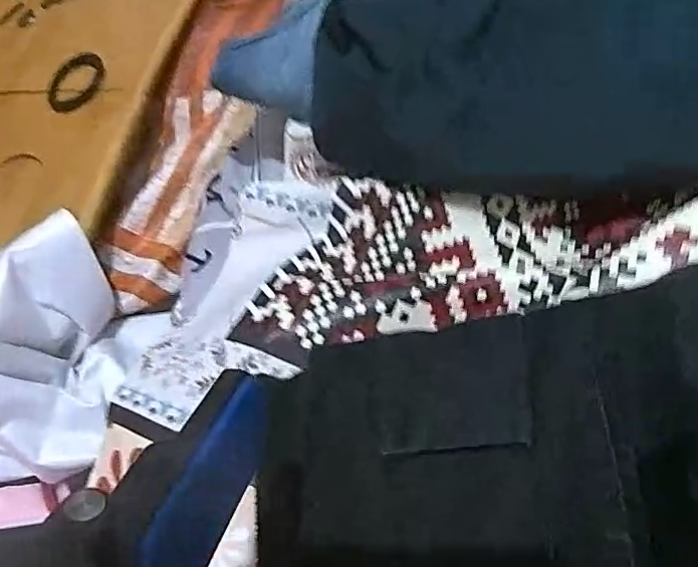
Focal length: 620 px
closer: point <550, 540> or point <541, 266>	point <550, 540>
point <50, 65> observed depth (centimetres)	37.4
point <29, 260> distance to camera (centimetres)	27.7
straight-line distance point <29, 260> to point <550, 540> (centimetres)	25.8
